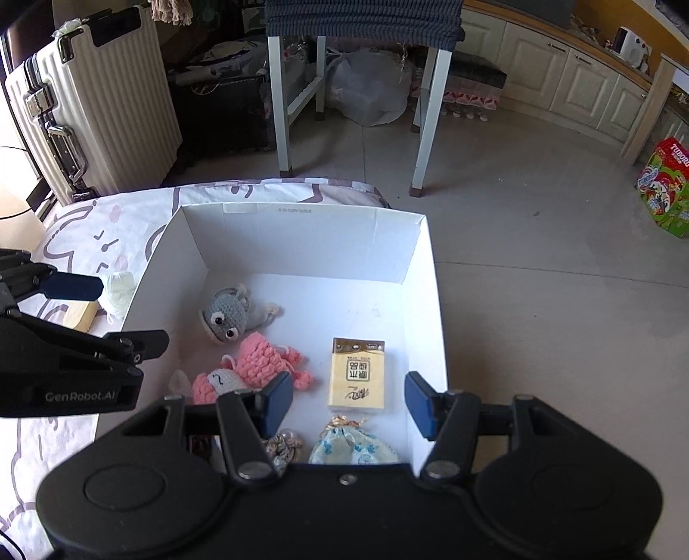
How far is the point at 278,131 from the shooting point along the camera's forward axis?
63.5 cm

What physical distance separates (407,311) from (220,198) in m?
0.34

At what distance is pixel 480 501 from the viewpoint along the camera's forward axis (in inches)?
1.79

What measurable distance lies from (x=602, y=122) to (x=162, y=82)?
1763 millimetres

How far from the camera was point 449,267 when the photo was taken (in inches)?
24.30

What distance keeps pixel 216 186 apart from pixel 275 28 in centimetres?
33.0

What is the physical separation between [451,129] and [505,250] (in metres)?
0.53

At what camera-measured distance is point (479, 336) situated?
0.54 m

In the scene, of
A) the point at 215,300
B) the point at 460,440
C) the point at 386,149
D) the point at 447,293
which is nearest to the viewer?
the point at 460,440

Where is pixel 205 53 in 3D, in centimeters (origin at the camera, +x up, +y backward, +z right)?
(80.5, -73.4, -48.2)

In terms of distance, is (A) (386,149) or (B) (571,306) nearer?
(B) (571,306)

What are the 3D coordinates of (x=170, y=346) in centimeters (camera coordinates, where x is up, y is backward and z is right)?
(-4.7, -29.1, -18.8)

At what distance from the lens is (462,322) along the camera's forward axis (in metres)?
0.55

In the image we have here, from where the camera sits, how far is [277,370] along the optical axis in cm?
28.3

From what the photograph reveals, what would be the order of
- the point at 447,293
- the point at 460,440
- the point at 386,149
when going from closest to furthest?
the point at 460,440
the point at 447,293
the point at 386,149

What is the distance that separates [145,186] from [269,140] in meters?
0.35

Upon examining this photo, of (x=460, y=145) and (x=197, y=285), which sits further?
(x=460, y=145)

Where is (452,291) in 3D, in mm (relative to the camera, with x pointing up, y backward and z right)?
(17, -586, 185)

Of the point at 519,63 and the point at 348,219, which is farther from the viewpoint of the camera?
the point at 519,63

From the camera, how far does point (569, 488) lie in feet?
0.14

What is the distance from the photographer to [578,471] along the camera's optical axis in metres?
0.05

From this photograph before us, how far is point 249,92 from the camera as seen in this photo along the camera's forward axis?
65.3cm

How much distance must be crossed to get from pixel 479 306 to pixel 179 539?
23.56 inches
